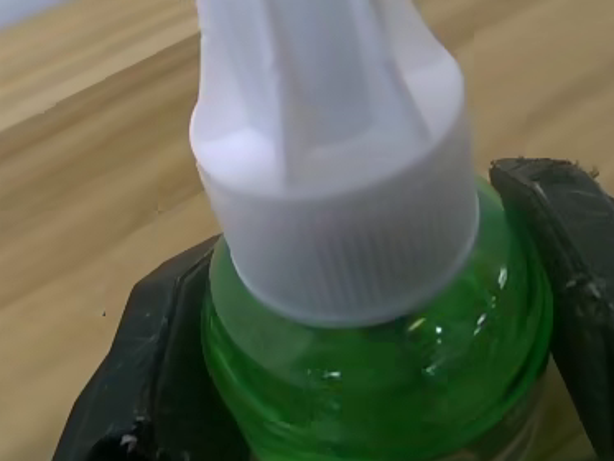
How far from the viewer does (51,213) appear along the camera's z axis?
0.151 meters

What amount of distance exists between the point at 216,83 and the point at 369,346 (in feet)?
0.102

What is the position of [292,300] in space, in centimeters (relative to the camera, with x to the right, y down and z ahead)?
(-0.1, 0.7, 6.6)

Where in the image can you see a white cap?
(316, 102)

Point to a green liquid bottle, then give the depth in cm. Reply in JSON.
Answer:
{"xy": [372, 349], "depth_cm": 6.9}

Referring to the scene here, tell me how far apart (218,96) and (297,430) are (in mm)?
36

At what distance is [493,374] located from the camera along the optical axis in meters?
0.071

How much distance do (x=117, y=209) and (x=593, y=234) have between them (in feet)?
0.356

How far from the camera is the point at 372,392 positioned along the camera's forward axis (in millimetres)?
69

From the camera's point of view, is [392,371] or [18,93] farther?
[18,93]

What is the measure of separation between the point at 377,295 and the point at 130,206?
0.318 feet

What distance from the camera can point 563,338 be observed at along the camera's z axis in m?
0.072

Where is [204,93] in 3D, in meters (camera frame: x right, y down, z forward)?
(-0.010, -0.013, 0.063)

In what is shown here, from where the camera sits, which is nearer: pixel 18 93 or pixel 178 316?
pixel 178 316

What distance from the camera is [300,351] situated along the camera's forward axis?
7.0cm

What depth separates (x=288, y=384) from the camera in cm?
7.1

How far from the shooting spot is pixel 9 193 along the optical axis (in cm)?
16.0

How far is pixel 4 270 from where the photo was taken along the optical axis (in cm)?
14.0
